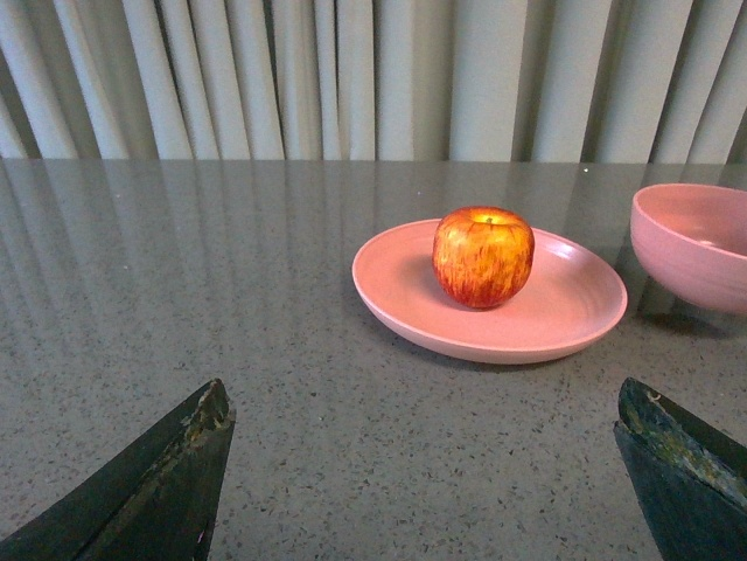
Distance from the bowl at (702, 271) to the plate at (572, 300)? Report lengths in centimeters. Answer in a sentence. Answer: The Euclidean distance from the plate at (572, 300) to the bowl at (702, 271) measures 8.7 cm.
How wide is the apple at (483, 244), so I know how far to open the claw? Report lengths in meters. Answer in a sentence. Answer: The width across the apple at (483, 244) works out to 0.068 m.
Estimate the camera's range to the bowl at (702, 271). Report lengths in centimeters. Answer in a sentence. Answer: In camera coordinates, the bowl at (702, 271) has a depth of 27.5 cm.
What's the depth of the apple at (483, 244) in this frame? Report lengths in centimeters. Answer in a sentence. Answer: The z-distance from the camera to the apple at (483, 244) is 30.2 cm.
